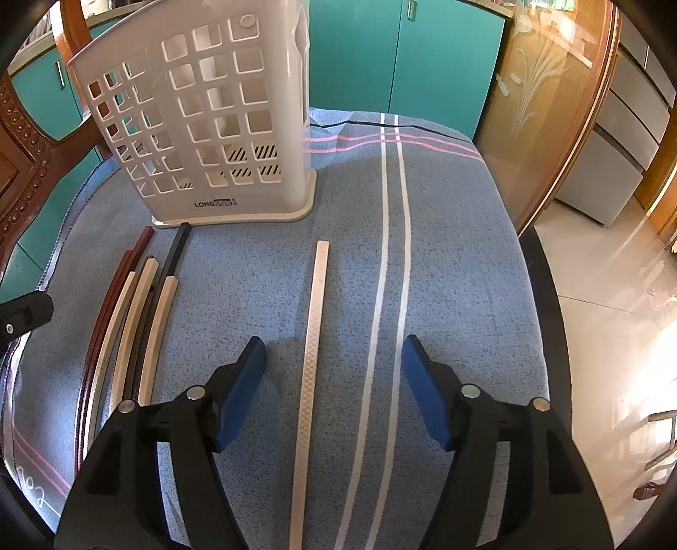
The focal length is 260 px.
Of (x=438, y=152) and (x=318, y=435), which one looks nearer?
(x=318, y=435)

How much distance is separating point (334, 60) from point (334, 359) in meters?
1.111

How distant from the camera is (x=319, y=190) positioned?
0.175 meters

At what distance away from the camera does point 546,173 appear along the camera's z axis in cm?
47.8

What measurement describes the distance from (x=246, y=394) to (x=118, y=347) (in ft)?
0.314

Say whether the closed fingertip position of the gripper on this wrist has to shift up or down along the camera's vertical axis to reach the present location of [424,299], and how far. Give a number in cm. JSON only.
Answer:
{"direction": "up", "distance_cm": 2.4}

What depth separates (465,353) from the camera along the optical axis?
0.109 meters

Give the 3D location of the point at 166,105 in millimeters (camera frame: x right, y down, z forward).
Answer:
(-85, -86, 90)

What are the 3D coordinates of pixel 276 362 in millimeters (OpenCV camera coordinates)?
(-27, 40, 114)

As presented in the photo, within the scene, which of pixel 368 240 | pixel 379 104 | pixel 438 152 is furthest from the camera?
pixel 379 104

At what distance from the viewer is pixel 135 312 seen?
115mm

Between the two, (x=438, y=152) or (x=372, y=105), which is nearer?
(x=438, y=152)

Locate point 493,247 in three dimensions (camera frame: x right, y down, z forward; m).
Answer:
(0.099, -0.017, 0.141)

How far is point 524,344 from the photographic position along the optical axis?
4.13 inches

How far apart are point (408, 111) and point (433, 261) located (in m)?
1.076

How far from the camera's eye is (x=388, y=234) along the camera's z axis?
5.94 inches

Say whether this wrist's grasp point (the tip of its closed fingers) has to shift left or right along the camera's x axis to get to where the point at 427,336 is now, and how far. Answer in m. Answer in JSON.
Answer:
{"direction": "right", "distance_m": 0.043}

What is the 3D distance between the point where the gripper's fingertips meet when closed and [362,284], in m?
0.035

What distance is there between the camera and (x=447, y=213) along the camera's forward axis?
15.7 centimetres

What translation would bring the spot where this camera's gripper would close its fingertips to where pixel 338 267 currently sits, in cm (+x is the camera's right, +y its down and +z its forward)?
(0.1, -4.1, 1.2)

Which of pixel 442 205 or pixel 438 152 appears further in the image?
pixel 438 152

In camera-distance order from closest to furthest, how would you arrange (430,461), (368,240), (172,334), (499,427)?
(499,427) < (430,461) < (172,334) < (368,240)

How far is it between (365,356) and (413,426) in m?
0.039

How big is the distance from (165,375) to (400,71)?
1.139 metres

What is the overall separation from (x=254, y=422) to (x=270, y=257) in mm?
90

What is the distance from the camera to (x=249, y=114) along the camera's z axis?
0.357ft

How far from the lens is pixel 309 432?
9.3cm
